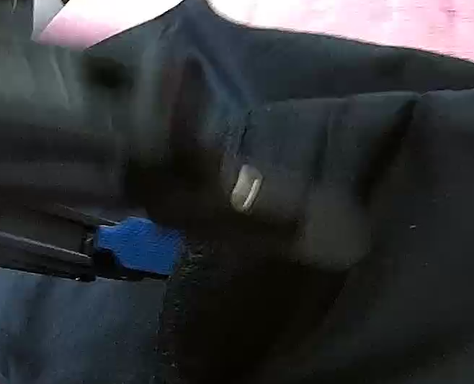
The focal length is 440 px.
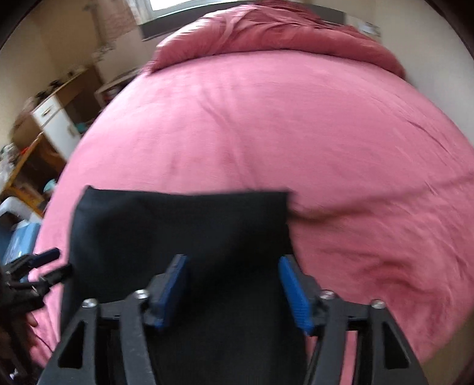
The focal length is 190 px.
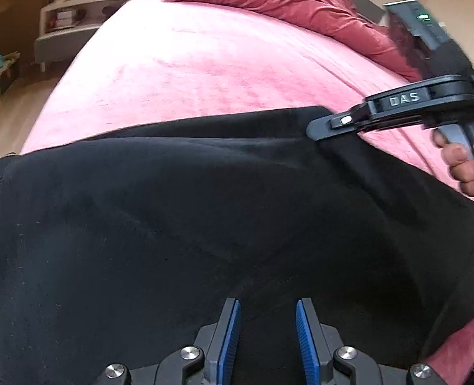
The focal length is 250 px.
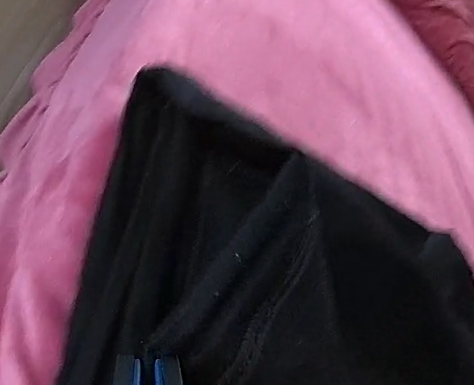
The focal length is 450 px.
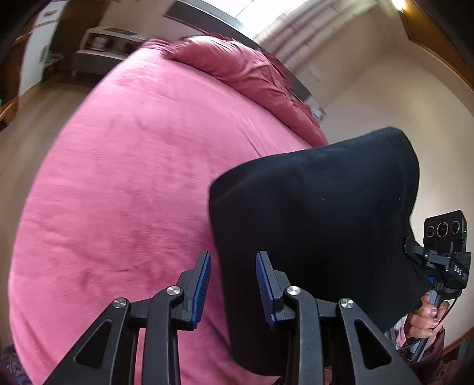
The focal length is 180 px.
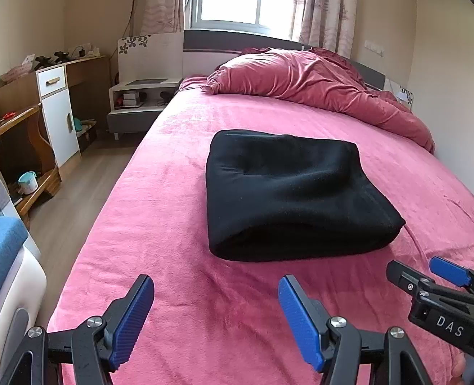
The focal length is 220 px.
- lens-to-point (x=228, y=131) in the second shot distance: 318mm
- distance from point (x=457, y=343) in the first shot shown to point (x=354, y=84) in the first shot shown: 122mm
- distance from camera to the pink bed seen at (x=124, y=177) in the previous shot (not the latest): 224mm
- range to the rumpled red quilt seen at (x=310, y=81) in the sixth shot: 1044mm
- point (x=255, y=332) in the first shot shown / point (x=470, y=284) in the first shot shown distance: 77mm
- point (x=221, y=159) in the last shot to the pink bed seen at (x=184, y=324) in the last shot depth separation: 136mm
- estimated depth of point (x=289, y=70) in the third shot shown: 414mm
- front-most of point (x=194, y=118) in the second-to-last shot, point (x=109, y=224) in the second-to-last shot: point (x=109, y=224) in the second-to-last shot
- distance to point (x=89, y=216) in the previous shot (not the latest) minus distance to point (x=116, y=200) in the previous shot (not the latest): -30mm
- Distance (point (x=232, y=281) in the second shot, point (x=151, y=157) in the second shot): 257mm
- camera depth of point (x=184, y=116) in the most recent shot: 677mm
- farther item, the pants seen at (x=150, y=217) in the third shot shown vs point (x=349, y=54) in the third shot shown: point (x=349, y=54) in the third shot shown
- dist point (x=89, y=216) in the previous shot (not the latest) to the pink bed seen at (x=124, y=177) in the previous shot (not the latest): 77mm
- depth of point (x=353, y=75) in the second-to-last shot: 1678mm
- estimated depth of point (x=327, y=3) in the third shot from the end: 571mm
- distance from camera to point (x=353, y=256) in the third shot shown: 163mm
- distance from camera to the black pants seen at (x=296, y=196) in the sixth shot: 262mm
